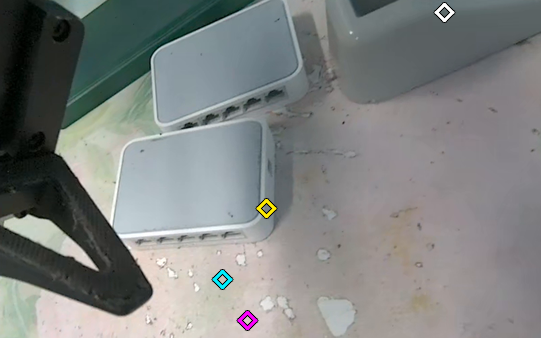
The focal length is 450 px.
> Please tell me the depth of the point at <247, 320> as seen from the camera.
The camera depth at the point at <247, 320> is 25.6 centimeters.
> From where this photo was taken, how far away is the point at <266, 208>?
The camera is separated from the point at <266, 208> by 26.7 centimeters.
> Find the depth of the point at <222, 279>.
By my estimate, the point at <222, 279> is 27.0 centimeters from the camera.
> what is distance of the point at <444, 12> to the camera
The point at <444, 12> is at a depth of 26.0 centimeters.
